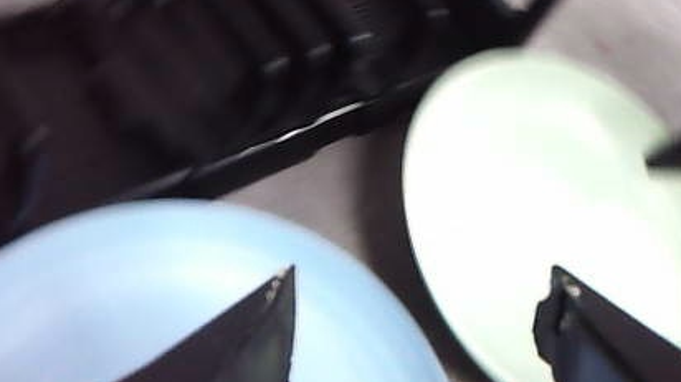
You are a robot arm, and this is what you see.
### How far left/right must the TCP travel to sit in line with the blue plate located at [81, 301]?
left 13.0cm

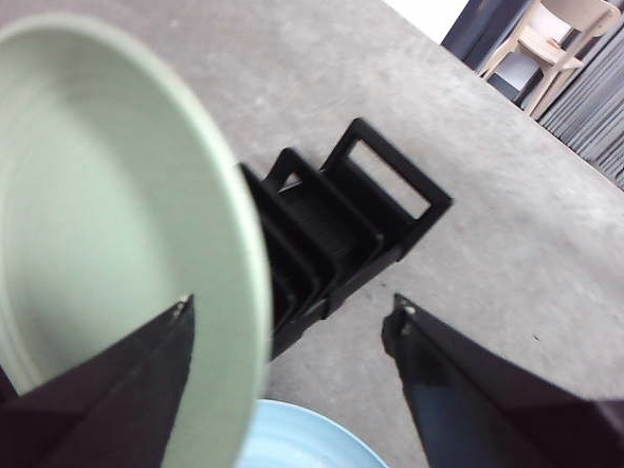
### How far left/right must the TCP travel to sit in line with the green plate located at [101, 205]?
left 8.4cm

